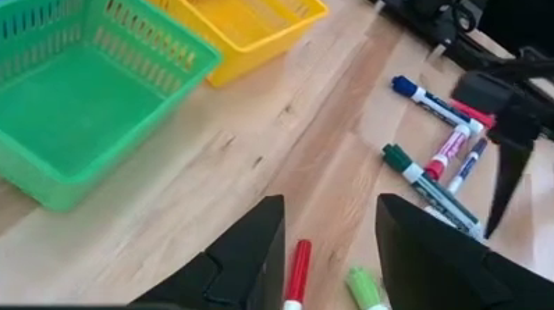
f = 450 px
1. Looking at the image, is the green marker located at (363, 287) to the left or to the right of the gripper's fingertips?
right
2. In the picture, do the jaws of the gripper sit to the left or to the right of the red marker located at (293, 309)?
right
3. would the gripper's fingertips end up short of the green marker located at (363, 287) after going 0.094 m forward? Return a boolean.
true
